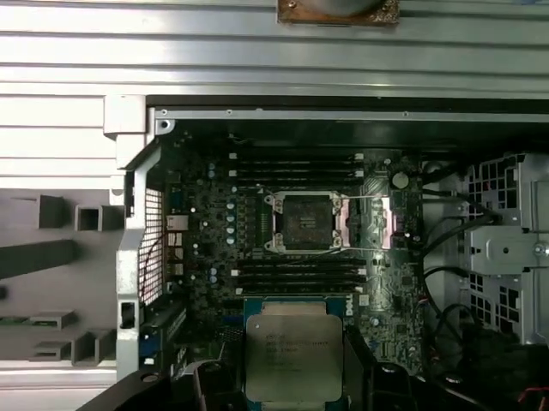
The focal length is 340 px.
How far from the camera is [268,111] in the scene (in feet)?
0.86

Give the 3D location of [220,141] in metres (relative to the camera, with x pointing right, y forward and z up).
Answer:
(-0.060, 0.387, 0.077)

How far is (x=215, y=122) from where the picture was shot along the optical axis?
0.28 metres

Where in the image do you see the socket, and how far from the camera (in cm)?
(305, 223), 40.8 cm

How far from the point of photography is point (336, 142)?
1.301 ft

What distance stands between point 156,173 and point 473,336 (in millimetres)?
360

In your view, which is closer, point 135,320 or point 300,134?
point 135,320

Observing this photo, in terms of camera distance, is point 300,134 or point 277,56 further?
point 277,56

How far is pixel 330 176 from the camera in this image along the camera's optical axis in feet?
1.35

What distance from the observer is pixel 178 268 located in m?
0.39

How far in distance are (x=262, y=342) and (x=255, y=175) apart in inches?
10.91

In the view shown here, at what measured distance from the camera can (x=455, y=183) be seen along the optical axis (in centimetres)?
43.7

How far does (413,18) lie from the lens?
44.3 centimetres

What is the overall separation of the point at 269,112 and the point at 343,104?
0.189 feet

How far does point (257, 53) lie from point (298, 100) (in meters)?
0.21

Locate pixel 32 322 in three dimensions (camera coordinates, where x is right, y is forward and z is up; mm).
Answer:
(-279, 390, -132)

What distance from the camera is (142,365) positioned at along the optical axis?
0.26 metres

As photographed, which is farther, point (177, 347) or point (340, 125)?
point (177, 347)
